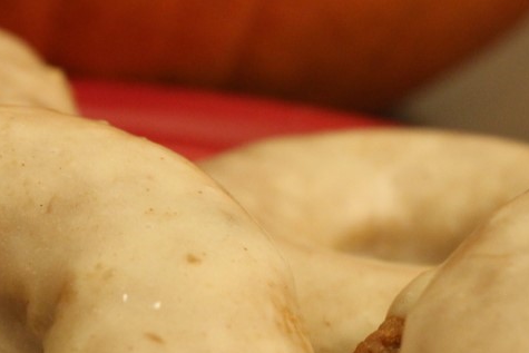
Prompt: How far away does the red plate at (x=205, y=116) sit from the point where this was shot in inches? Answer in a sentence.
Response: I'd estimate 14.5 inches.

